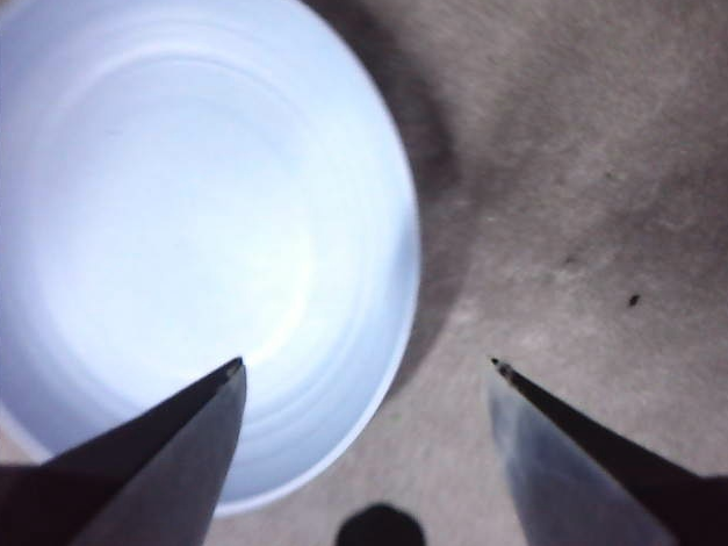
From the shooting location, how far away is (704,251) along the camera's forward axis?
16.4 cm

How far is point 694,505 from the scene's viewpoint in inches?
2.50

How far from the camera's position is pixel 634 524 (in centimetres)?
7.5

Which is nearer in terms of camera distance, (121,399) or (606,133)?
(606,133)

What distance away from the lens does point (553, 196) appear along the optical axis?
0.565ft

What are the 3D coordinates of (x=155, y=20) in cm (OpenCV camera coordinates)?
(-7.2, -8.8, 18.3)

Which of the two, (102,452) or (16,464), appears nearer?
(102,452)

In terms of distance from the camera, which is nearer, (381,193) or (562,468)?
(562,468)

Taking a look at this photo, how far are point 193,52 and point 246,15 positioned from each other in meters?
0.03

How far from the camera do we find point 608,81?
0.534 ft

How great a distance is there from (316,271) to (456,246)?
53 mm

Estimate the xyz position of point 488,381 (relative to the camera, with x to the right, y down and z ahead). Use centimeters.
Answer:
(3.1, 2.7, 13.2)

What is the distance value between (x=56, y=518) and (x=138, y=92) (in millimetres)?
175

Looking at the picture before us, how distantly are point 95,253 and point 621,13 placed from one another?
211 millimetres

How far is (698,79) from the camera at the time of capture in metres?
0.16

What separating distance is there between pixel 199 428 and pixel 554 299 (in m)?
0.13

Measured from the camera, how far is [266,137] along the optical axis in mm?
192

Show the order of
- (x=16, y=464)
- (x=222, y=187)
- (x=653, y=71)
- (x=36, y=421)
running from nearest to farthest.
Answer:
(x=653, y=71) < (x=222, y=187) < (x=36, y=421) < (x=16, y=464)

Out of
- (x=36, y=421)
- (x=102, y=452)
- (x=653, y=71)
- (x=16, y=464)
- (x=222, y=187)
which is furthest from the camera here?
(x=16, y=464)

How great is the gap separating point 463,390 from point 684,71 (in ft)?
0.41

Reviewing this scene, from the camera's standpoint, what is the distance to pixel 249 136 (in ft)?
0.64

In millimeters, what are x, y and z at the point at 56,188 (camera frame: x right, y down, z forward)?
(-123, -34, 214)

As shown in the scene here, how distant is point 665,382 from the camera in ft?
0.57
